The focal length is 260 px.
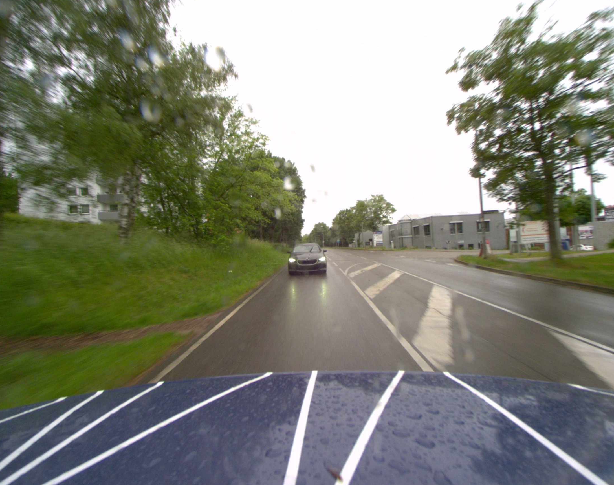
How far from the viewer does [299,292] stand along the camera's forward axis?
8.66 metres

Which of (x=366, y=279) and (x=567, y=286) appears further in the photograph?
(x=366, y=279)

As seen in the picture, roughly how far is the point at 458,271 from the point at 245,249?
16.2m

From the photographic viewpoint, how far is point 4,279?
499 cm

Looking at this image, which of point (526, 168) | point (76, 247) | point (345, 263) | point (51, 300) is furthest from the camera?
point (345, 263)

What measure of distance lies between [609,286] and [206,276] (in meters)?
13.1

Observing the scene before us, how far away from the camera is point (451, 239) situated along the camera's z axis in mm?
40697

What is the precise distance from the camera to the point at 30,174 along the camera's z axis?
19.7 feet

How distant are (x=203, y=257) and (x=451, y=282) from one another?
38.4 ft

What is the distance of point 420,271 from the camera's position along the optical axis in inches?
456

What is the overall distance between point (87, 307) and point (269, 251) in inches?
1041

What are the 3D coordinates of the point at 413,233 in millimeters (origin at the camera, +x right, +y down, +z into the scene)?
(20146, -1620, 47748)

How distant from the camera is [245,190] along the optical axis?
2174 centimetres

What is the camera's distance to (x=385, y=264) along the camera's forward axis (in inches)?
618

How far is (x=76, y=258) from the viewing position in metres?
7.44

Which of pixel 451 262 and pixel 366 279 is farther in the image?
pixel 451 262

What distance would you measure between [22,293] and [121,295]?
184 cm

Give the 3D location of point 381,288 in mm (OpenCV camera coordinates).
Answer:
(2426, 1487, 8250)

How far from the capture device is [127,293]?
23.6ft

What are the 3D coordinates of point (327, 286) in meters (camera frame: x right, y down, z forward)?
(0.76, 1.57, 9.23)

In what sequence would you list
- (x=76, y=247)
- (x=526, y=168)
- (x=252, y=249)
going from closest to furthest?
1. (x=76, y=247)
2. (x=526, y=168)
3. (x=252, y=249)

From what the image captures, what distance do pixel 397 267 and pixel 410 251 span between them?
1477 centimetres

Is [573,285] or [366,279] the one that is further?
[366,279]
